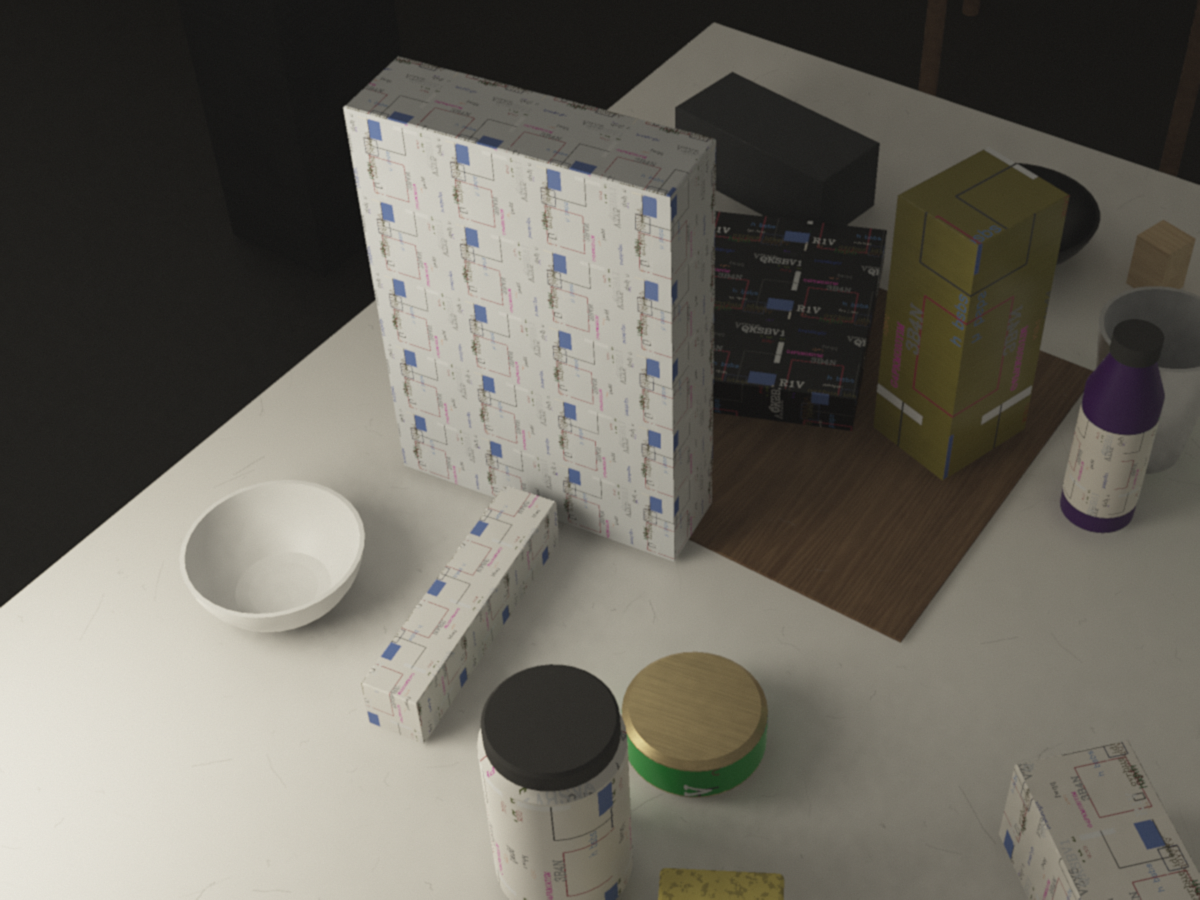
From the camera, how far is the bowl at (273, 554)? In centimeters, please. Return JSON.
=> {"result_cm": 112.4}
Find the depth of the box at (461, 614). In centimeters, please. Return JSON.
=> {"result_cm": 103.6}
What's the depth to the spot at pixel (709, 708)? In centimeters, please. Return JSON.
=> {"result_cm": 98.6}
